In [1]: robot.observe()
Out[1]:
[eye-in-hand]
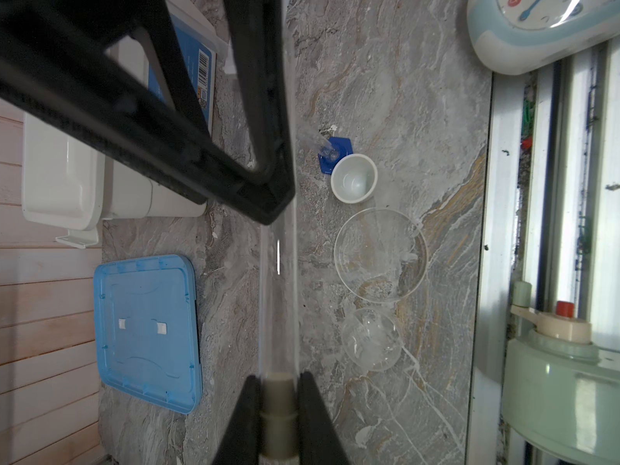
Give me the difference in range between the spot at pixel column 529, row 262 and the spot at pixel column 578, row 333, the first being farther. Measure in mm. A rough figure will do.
57 millimeters.
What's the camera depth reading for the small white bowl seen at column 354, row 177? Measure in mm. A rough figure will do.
294 millimeters.
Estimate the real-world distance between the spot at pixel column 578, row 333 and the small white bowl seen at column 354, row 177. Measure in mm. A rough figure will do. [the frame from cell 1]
202 millimeters.
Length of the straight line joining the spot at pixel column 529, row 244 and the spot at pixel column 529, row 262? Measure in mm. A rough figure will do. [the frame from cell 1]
15 millimeters.
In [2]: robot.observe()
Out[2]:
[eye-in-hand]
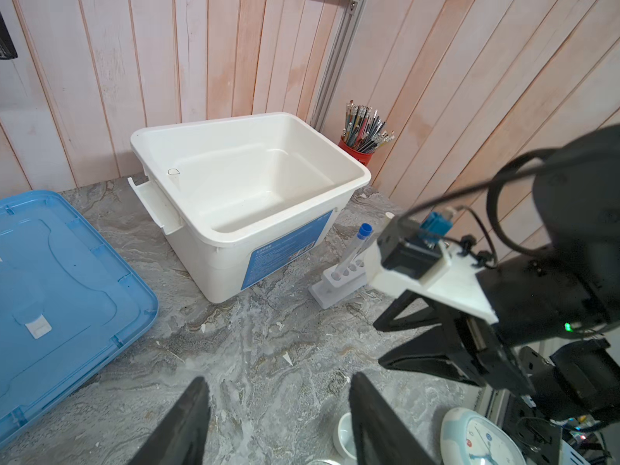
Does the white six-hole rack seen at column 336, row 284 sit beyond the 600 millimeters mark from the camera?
No.
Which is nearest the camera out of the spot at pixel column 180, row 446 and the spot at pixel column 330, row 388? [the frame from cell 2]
The spot at pixel column 180, row 446.
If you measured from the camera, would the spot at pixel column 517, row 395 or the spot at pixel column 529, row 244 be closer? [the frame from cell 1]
The spot at pixel column 517, row 395.
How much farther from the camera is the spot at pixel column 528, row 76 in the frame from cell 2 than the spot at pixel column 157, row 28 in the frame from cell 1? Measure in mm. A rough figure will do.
513 millimeters.
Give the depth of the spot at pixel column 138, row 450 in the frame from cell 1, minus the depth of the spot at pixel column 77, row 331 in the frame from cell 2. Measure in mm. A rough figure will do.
176 millimeters.
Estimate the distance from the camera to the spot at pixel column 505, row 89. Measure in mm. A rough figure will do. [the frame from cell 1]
251 millimeters.
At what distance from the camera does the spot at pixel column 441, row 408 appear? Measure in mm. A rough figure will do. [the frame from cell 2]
413 millimeters.
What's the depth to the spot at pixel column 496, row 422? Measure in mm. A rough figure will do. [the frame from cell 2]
421 millimeters.
